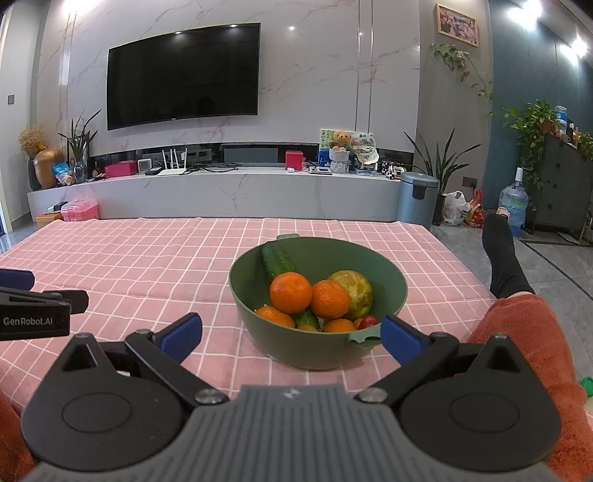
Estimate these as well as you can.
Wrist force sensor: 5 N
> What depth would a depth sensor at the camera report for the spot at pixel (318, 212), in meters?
1.83 m
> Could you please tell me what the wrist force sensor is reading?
It reads 5 N.
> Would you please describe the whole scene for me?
A dark gripper with blue pads is in front of a green bowl holding oranges, a cucumber and other produce, on a pink checked cloth. Behind it are a long pale console, a wall-mounted black television and several potted plants. On the right, someone's leg in rust-coloured clothing and a black sock is stretched out.
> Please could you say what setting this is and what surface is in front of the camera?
It looks like a living room, with a surface covered by a pink cloth with white grid lines.
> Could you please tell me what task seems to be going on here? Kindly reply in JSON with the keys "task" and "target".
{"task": "reaching toward a container of produce, possibly to pick it up or take something from it", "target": "green bowl of fruit and vegetables"}
